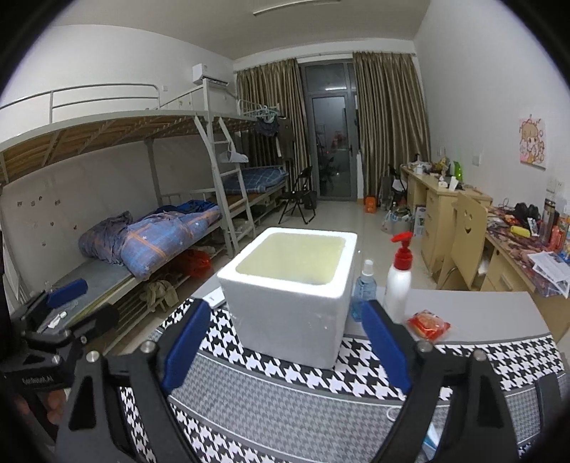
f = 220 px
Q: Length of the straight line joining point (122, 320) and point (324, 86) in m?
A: roughly 4.29m
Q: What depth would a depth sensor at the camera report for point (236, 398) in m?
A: 0.26m or so.
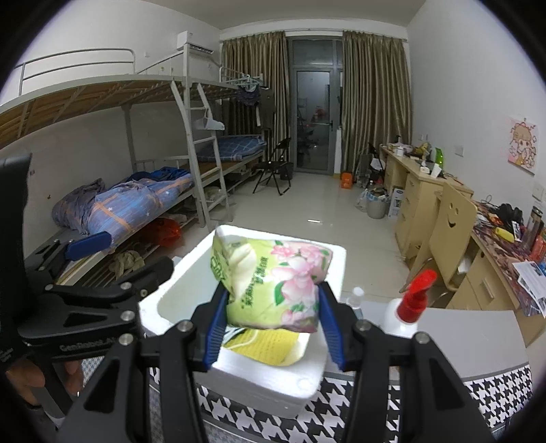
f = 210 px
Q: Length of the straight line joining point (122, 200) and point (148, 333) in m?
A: roughly 1.22m
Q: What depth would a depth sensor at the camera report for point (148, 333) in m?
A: 0.15m or so.
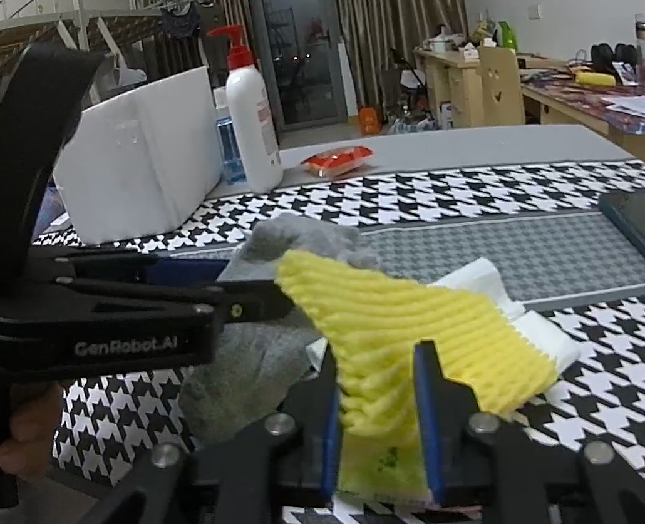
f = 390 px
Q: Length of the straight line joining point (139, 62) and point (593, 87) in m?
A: roughly 4.17m
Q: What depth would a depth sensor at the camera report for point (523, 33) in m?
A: 1.83m or so.
